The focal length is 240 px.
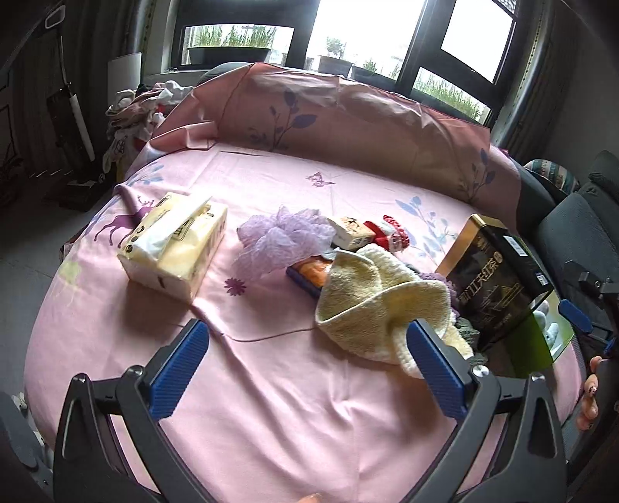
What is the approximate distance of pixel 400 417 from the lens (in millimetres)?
182

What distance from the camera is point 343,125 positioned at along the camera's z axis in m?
0.518

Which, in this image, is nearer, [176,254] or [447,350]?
[447,350]

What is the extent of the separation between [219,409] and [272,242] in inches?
6.63

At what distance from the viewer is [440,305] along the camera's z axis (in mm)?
204

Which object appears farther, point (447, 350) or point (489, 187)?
point (489, 187)

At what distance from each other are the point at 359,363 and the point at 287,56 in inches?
49.49

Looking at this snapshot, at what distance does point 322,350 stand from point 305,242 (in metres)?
0.112

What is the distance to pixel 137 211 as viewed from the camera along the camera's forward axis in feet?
0.885

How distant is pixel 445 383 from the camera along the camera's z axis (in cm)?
6.9

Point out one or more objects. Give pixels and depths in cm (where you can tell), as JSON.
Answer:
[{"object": "bed", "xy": [271, 406], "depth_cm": 17.5}, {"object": "lilac mesh puff", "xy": [282, 240]}, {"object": "cream knitted cloth", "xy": [371, 298], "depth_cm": 22.5}]

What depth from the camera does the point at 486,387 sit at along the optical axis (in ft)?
0.174

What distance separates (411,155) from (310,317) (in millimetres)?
524

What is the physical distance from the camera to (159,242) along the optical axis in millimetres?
190

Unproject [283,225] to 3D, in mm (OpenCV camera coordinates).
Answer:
(-29, -30, 256)

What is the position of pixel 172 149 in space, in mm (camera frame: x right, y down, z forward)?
(-301, -227, 420)

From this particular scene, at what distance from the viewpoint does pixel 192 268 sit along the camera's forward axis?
20.7 centimetres

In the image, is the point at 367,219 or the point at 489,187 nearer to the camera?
the point at 367,219
